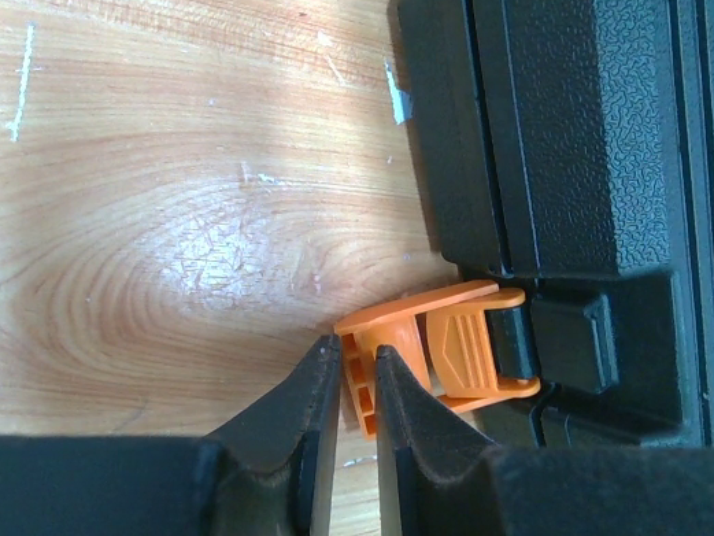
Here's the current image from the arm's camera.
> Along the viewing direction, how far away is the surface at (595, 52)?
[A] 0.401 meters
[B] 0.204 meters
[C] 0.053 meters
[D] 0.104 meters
D
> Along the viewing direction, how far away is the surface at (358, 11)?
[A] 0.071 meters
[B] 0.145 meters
B
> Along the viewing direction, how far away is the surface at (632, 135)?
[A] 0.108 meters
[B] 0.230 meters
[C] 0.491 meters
A
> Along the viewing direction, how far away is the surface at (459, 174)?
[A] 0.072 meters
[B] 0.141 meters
B
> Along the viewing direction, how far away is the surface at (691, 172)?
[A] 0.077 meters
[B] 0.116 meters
B
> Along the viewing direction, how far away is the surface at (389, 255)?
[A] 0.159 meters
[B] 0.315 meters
A
